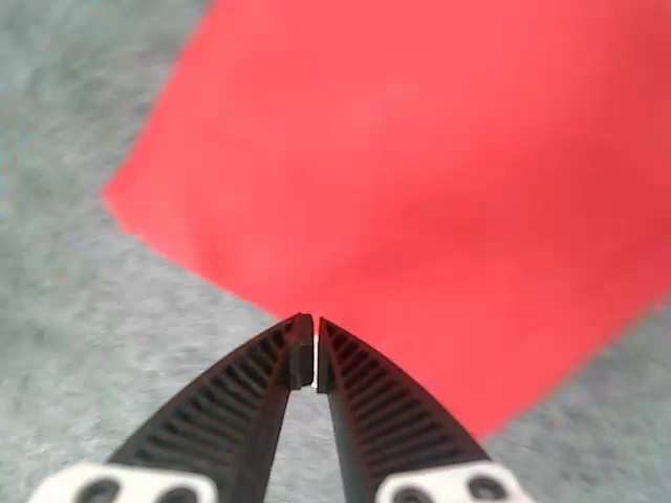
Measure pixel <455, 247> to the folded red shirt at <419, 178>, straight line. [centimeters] 3.1 centimeters
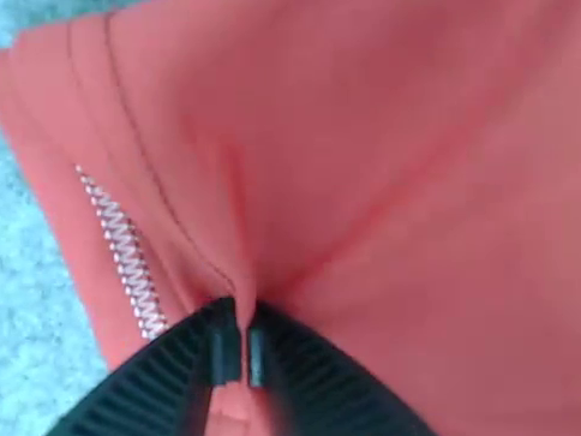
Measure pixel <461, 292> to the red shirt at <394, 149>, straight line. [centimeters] 3.5 centimeters
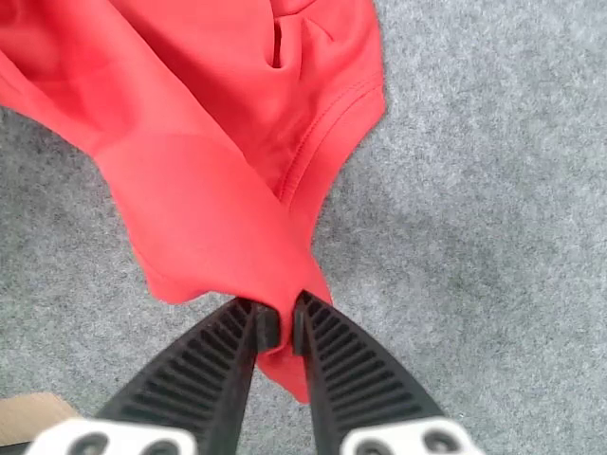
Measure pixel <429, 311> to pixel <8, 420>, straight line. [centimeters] 27.3 centimeters
